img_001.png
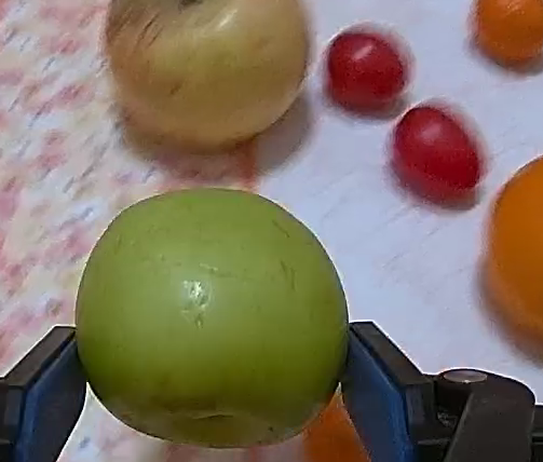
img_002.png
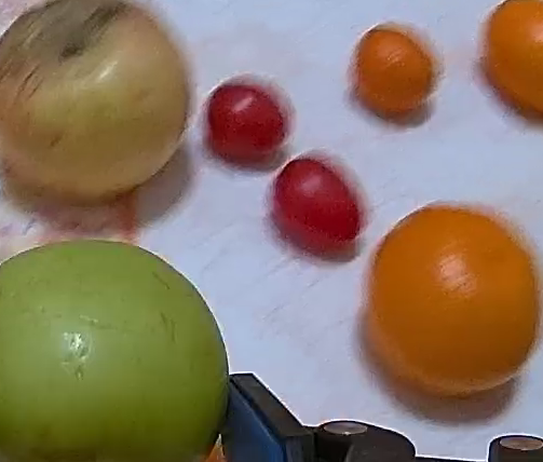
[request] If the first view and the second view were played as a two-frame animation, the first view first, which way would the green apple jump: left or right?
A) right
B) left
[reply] B) left
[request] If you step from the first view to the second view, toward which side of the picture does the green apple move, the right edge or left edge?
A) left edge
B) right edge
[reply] A) left edge
